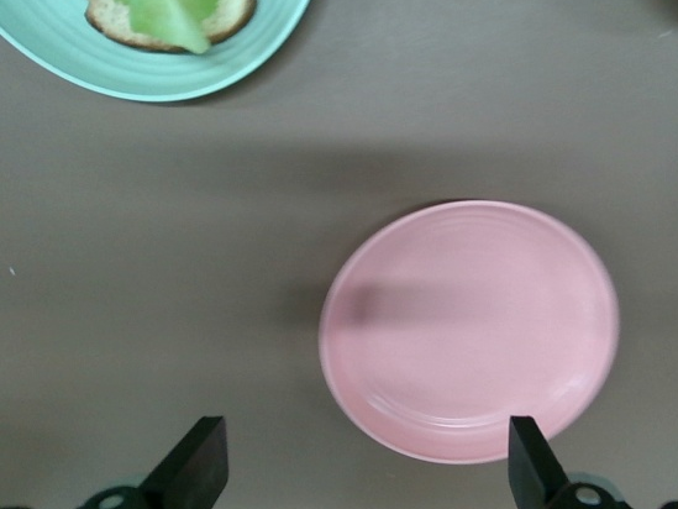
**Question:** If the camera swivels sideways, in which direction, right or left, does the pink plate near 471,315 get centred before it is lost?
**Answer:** Right

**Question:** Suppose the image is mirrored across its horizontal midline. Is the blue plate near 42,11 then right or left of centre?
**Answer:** Left

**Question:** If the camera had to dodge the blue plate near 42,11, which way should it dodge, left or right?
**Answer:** Right

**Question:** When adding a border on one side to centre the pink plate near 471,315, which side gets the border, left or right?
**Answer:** Right

